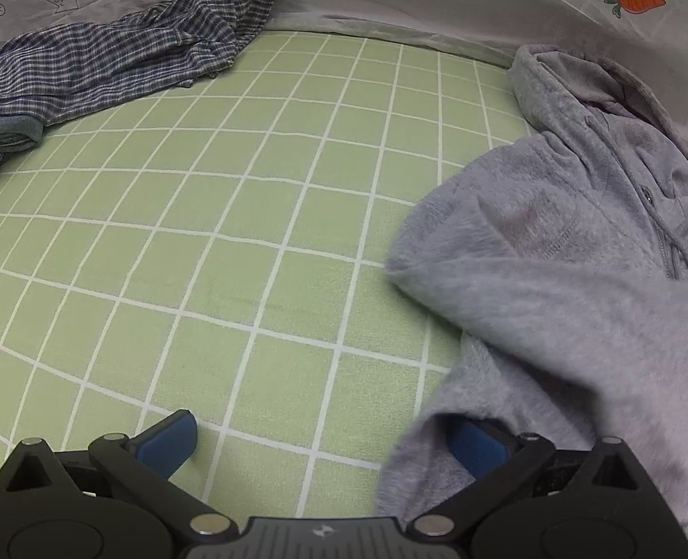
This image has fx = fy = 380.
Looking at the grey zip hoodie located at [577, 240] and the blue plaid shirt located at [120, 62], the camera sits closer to the grey zip hoodie.
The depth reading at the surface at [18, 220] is 201 millimetres.
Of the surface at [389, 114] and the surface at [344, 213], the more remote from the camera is the surface at [389, 114].
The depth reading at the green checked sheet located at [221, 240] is 193 millimetres.
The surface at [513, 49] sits 326 millimetres from the camera.
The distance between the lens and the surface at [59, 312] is 164 millimetres.
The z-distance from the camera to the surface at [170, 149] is 234 millimetres.
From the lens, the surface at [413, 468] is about 125 millimetres away.
